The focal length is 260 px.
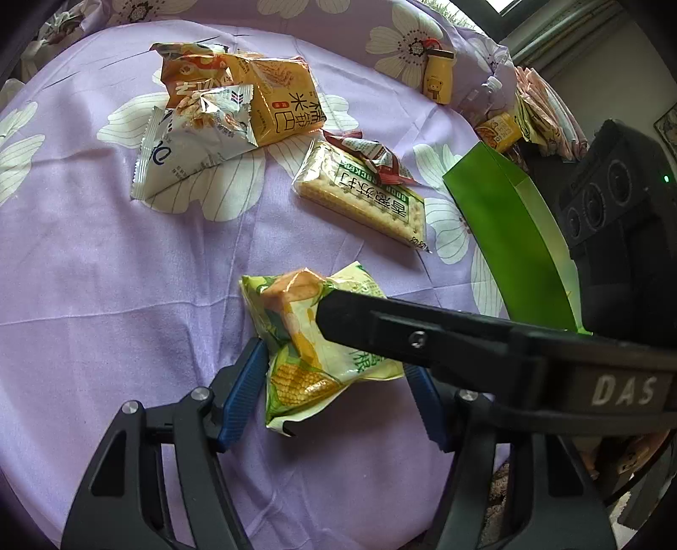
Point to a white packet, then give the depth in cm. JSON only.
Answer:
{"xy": [191, 148], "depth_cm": 11.5}

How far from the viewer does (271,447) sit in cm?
9.7

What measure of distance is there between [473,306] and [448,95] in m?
0.535

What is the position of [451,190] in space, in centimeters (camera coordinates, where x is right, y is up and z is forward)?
(13.2, 10.3, 27.5)

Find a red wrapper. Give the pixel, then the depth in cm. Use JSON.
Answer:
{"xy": [372, 157], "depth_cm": 19.0}

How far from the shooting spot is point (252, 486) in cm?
8.4

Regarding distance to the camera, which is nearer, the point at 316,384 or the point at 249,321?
the point at 316,384

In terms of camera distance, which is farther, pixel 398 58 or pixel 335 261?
pixel 398 58

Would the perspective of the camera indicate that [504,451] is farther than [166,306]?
Yes

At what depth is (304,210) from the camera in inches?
6.52

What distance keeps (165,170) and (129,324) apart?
85 mm

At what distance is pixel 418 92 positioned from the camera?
0.428 m

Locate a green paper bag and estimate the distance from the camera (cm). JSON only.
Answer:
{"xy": [508, 237], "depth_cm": 22.3}

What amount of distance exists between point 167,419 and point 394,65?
650 mm

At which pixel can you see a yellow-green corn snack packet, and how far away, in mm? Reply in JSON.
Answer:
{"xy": [313, 351], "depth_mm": 99}

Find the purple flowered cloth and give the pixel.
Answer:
(106, 275)

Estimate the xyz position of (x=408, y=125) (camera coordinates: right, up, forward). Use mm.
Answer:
(97, 214, 311)

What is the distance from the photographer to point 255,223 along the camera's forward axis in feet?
0.474

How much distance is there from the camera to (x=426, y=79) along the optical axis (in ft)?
1.457

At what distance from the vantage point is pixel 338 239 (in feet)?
0.554

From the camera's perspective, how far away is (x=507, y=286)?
23.1 centimetres

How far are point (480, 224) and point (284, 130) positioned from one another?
0.218 meters

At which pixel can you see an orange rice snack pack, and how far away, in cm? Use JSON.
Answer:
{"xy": [275, 102], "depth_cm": 15.3}
